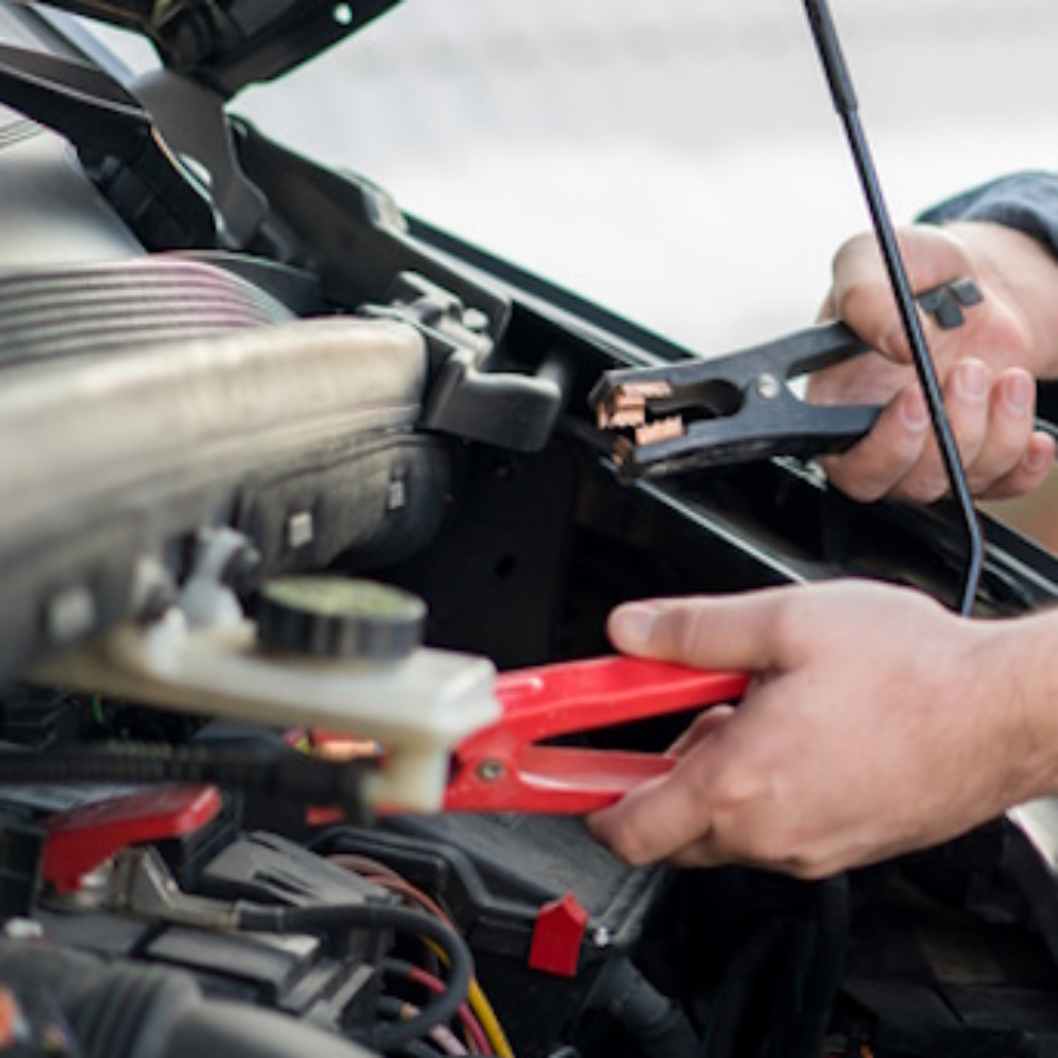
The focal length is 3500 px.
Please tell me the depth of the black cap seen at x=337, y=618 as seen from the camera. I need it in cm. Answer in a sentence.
In camera coordinates, the black cap seen at x=337, y=618 has a depth of 101.9 cm.
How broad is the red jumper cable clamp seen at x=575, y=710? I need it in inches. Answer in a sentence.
The red jumper cable clamp seen at x=575, y=710 is approximately 2.0 in in width.
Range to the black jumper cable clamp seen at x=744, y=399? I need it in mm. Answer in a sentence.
The black jumper cable clamp seen at x=744, y=399 appears at a camera distance of 1426 mm.
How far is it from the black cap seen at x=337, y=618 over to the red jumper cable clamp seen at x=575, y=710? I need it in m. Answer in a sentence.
The 3D distance between the black cap seen at x=337, y=618 and the red jumper cable clamp seen at x=575, y=710 comes to 0.172 m.
